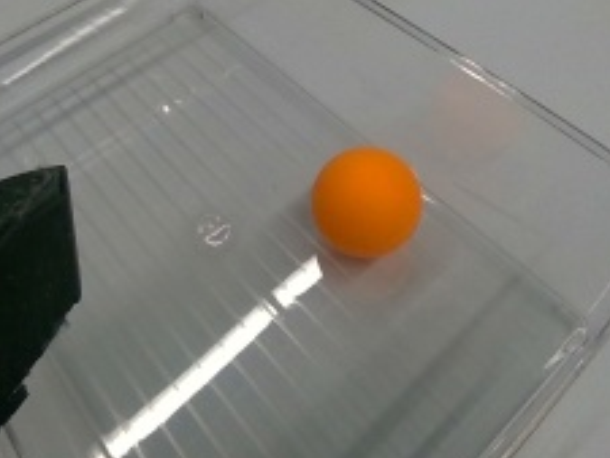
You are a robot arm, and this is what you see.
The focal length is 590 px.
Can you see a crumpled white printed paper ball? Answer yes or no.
no
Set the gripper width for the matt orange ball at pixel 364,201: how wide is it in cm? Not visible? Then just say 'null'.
4.0 cm
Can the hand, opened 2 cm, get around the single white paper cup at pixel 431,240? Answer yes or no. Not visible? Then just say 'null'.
null
